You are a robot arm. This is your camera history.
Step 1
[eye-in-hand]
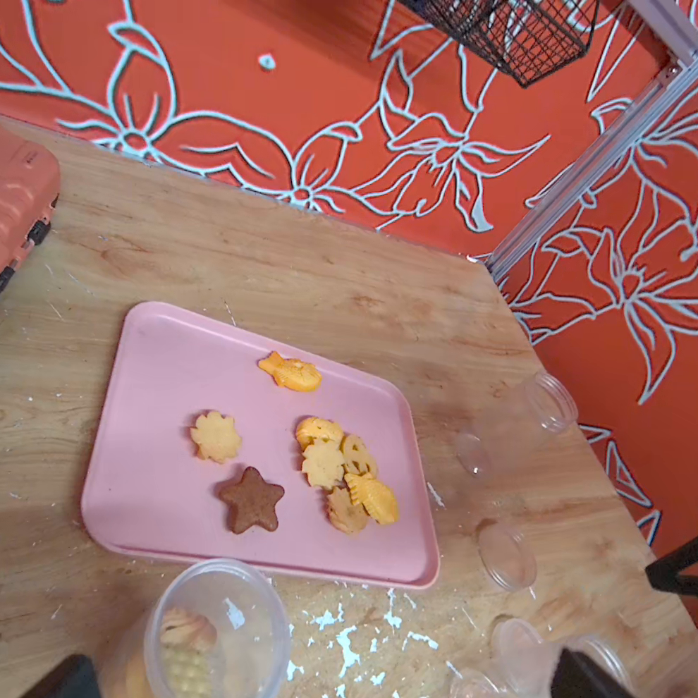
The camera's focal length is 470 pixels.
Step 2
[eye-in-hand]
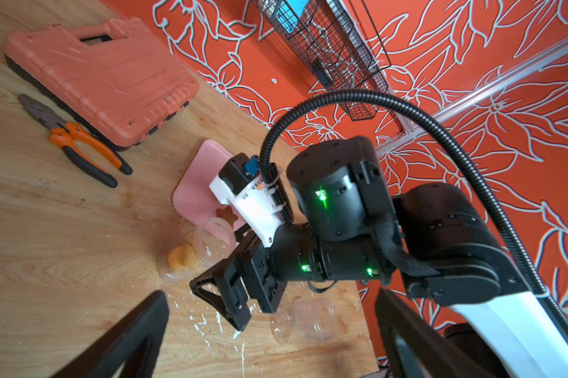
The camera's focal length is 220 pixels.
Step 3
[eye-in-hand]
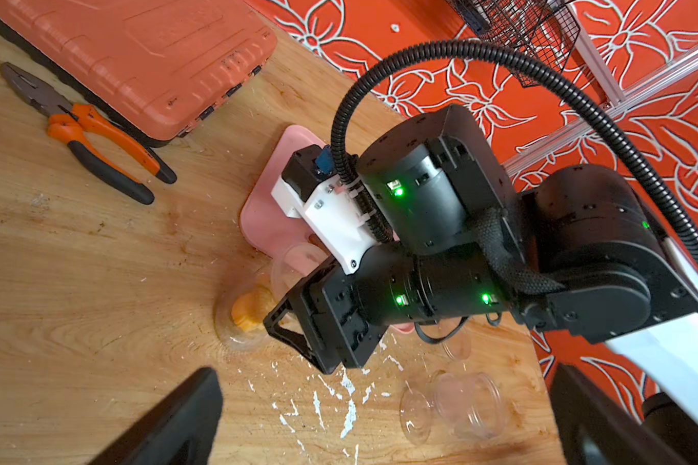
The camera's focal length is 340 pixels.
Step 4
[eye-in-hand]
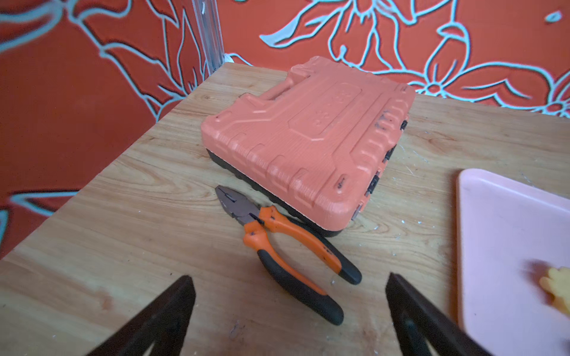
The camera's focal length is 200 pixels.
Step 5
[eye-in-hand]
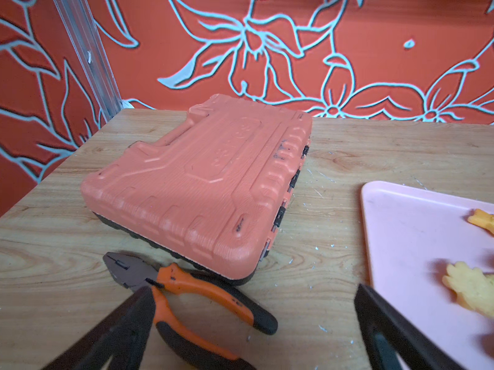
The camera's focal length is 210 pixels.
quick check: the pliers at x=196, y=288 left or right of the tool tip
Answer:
Left.
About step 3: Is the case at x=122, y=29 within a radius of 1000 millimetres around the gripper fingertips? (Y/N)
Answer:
Y.
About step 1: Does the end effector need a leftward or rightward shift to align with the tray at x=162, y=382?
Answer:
Left.
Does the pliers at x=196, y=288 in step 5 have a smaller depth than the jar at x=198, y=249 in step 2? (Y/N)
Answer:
Y.
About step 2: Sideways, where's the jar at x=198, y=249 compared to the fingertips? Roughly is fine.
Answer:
Left 95 millimetres.
